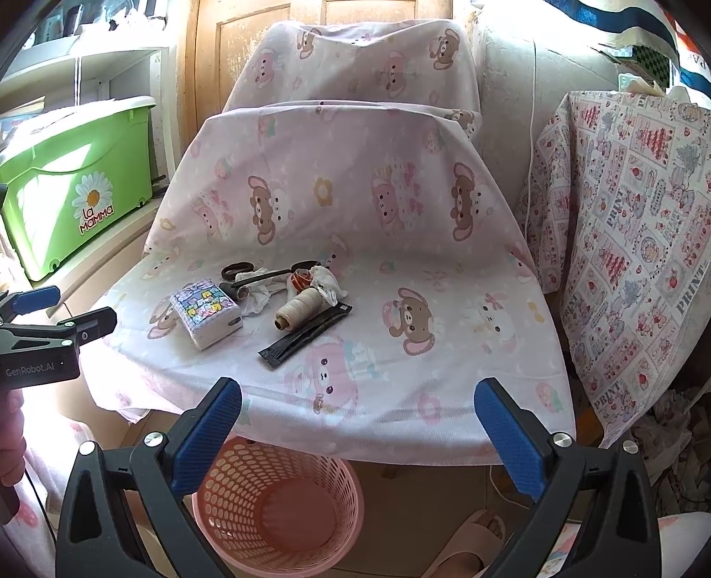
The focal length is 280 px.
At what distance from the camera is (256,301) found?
28.3 centimetres

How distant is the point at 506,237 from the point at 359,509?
41.8 centimetres

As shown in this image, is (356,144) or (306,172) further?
(306,172)

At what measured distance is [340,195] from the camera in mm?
333

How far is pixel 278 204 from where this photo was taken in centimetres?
35.3

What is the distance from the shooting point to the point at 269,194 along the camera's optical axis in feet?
1.143

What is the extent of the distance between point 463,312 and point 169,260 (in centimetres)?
42.1

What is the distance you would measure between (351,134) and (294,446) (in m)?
0.322

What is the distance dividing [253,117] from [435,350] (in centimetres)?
34.4

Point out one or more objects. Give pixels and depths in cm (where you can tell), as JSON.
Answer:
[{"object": "black wrapper strip", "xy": [296, 339], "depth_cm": 24.3}, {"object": "cloth-covered seat", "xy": [427, 370], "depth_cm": 22.7}, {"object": "tissue pack", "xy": [206, 312], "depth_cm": 23.3}, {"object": "patterned cloth", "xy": [633, 246]}, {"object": "twine spool", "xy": [300, 308], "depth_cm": 25.8}, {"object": "pink mesh basket", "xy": [277, 502]}]

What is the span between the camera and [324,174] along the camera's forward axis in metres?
0.321

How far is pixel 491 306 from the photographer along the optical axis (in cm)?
30.0

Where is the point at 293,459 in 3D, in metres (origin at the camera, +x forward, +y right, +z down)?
(0.425, -0.112, 0.304)

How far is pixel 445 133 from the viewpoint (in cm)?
28.3

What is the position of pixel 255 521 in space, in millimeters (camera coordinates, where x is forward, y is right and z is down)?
(381, -199, 452)

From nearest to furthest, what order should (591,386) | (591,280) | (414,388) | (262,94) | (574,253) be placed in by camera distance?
(414,388) < (591,386) < (591,280) < (574,253) < (262,94)

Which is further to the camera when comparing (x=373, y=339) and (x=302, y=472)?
(x=302, y=472)

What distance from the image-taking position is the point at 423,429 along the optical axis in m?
0.181
